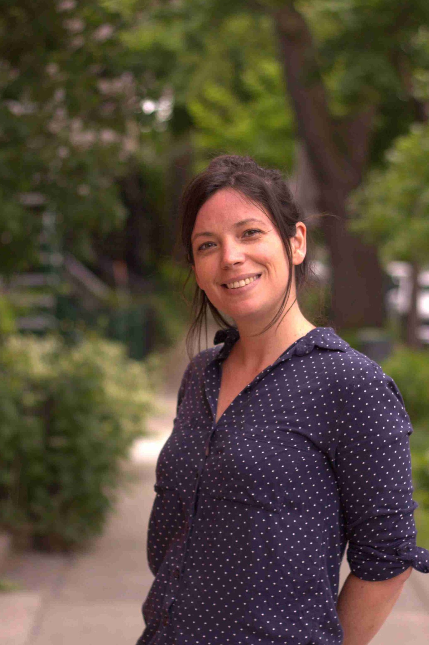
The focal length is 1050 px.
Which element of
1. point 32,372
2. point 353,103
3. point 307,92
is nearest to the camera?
point 32,372

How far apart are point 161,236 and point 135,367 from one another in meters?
12.6

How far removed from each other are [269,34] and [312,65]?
6.78 metres

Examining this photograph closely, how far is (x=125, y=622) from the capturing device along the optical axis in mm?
5209

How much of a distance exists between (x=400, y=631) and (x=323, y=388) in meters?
3.65

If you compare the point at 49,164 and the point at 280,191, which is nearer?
the point at 280,191

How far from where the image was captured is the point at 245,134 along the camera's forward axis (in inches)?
947

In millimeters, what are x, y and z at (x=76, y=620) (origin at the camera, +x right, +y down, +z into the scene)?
(-681, 1474, 5254)

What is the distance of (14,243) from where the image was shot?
5.71 m

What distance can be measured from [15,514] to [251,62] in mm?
18809

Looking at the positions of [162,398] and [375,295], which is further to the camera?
[375,295]

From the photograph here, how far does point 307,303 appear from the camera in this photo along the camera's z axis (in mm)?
2454

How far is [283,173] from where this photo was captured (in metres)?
2.22

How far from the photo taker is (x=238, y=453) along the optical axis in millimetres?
1915

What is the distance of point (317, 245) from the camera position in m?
2.58

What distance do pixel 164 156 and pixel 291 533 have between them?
22.2 meters

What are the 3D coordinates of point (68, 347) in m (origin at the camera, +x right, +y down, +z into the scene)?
(-1.10, 0.19, 7.92)

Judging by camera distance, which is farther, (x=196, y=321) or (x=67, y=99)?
(x=67, y=99)

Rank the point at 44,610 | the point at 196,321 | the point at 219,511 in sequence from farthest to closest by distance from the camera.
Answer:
the point at 44,610, the point at 196,321, the point at 219,511

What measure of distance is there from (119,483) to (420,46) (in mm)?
5518

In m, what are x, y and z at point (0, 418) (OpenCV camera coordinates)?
(-1.20, 0.54, 5.94)

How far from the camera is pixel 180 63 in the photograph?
13063 mm

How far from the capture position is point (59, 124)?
18.7ft
